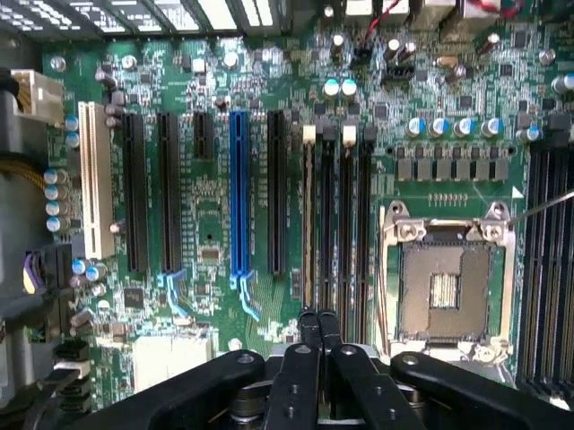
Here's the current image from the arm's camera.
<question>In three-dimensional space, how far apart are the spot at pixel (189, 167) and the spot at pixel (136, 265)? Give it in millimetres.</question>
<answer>About 63 mm.</answer>
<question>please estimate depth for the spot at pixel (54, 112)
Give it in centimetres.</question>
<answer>19 cm, roughly.</answer>
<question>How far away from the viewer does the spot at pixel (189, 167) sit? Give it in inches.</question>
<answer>Its depth is about 8 in.</answer>
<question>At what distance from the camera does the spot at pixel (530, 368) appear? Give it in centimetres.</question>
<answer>It's about 20 cm away.</answer>
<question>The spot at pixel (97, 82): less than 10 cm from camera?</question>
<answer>no</answer>
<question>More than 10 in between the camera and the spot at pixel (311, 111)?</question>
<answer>no</answer>
